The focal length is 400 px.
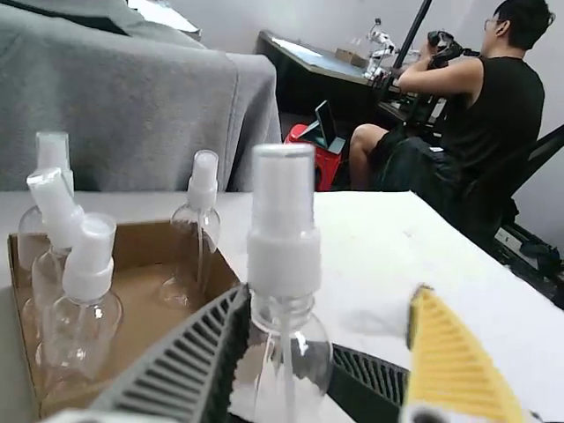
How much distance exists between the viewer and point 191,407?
0.083 metres

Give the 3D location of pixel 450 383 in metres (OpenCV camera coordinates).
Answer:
(0.035, 0.035, 0.083)

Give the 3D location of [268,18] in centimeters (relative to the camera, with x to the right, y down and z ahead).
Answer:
(-8.5, -112.9, 230.8)

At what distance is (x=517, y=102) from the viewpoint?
4.088 feet

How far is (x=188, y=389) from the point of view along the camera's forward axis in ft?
0.285

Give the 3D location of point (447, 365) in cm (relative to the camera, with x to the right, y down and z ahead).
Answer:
(3.6, 3.3, 8.8)

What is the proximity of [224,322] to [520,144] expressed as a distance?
1436mm

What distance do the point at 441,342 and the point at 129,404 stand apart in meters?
0.071

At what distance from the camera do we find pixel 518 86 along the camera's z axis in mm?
1242

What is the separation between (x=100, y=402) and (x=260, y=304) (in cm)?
5.0

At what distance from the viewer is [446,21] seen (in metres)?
2.593

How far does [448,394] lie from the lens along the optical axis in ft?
0.265

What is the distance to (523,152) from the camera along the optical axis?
1.284 meters

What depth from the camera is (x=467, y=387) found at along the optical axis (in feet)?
0.267

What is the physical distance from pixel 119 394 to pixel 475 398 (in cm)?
7.2

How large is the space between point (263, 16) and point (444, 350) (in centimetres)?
248.9

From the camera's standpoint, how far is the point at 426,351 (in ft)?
0.304
